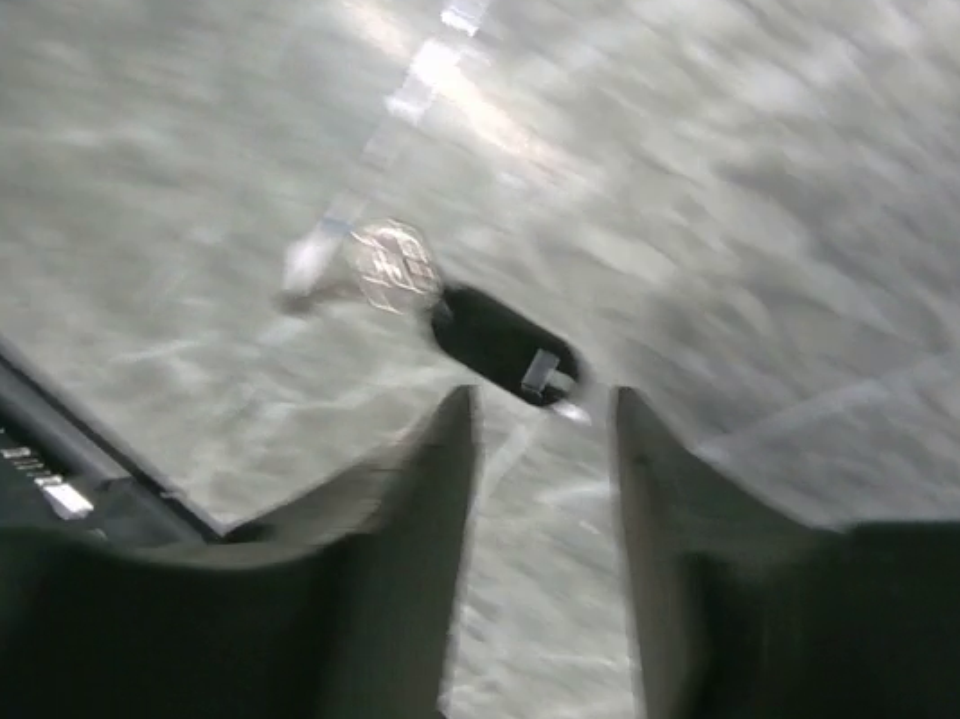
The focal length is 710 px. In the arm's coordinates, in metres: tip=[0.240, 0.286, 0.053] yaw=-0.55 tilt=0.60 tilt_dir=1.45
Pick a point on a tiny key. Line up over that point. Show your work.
Tiny key: at (500, 346)
Where the gripper would land: (593, 332)
Offset right in the image ≈ -0.027 m
Offset up in the image ≈ -0.006 m
Image right, in the arm's axes = (cos(yaw), sin(yaw)) = (cos(-0.55), sin(-0.55)) = (0.853, -0.523)
Image up, in the arm's axes = (-sin(yaw), cos(yaw)) = (0.523, 0.853)
Move = offset right × image right + offset up × image up = -0.027 × (0.853, -0.523) + (-0.006) × (0.523, 0.853) = (-0.026, 0.009) m
Goal = tip + move = (0.240, 0.286) + (-0.026, 0.009) = (0.214, 0.295) m
Length of the move = √((-0.026)² + 0.009²) = 0.028 m
Lined up before moving (within 0.02 m)? 0.028 ≥ 0.02, so no
